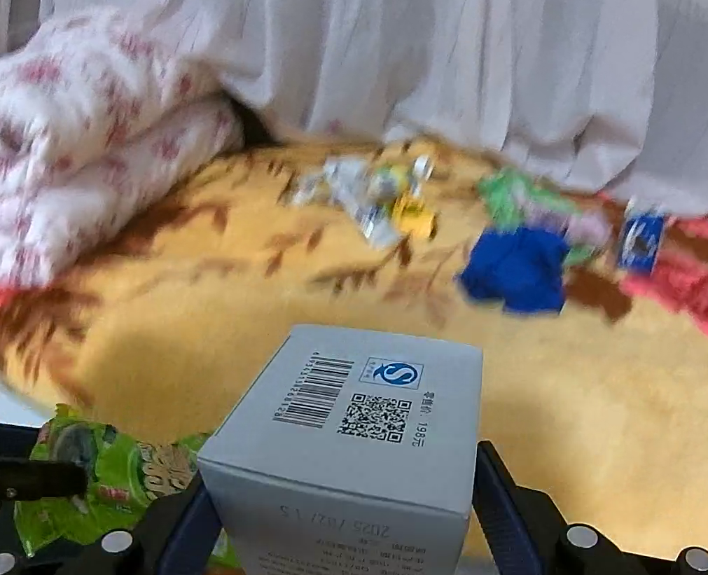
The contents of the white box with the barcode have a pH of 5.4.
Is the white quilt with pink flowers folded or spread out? Folded
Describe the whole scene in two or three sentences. A gripper is at the bottom of the view, with a white box between its jaws and a green packet to the left. Behind it is a yellow blanket with a brown leaf pattern, with wrappers, crumpled cloth and a small blue packet scattered on it. A white quilt with pink flowers sits at the left, and pale curtains hang at the back.
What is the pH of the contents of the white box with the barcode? pH 5.4
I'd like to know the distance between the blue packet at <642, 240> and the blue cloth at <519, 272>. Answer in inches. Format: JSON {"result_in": 7.8}
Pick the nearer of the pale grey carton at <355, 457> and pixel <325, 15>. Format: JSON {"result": "pale grey carton at <355, 457>"}
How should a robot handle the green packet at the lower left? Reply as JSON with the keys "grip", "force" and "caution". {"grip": "pinch a loose edge or the middle of the packet", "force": "light", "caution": "avoid crushing or tearing the soft packaging"}
